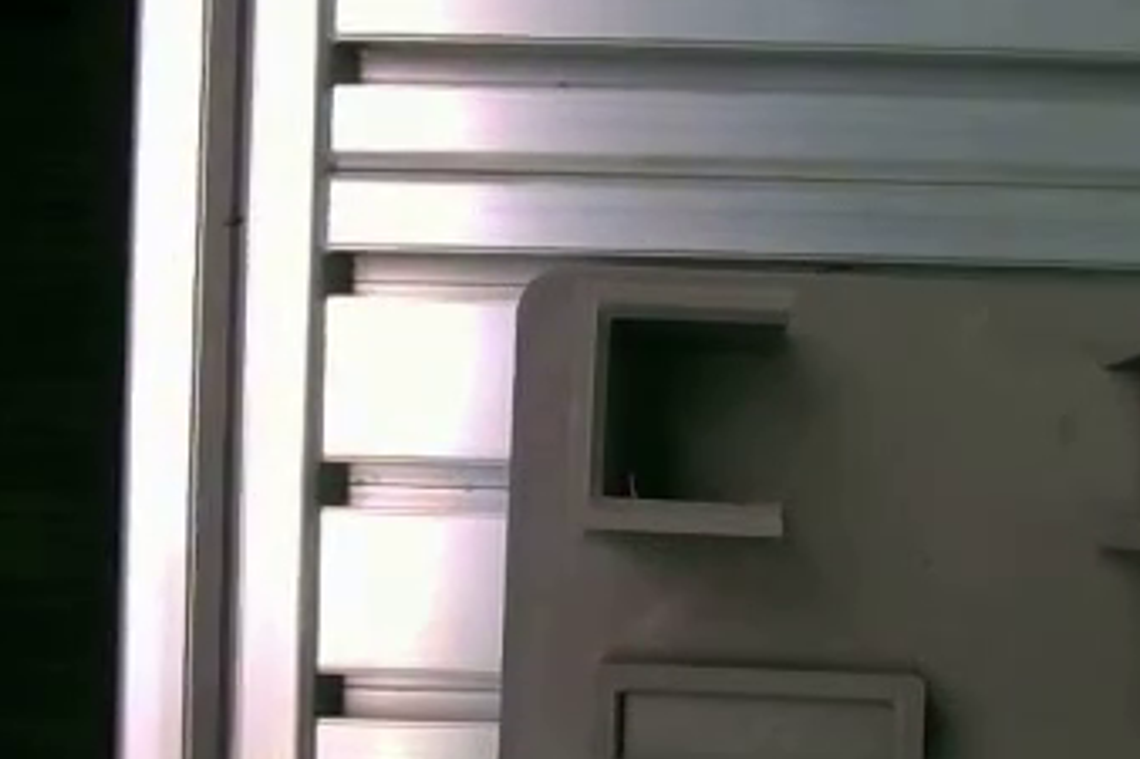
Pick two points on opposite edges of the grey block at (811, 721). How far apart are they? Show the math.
Physical size ≈ 5.5 cm
Edge pixels: (607, 713), (923, 726)
Size in pixels = √((923 − 607)² + (726 − 713)²) = 316 px
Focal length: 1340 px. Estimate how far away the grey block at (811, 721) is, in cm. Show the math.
Distance from the camera = focal length × physical size / size in pixels = 1340 × 5.5 / 316 = 23.3 cm
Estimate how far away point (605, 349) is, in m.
0.208
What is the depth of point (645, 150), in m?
0.253
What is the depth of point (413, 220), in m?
0.253
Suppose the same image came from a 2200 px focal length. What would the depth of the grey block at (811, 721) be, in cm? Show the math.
Distance from the camera = focal length × physical size / size in pixels = 2200 × 5.5 / 316 = 38.3 cm
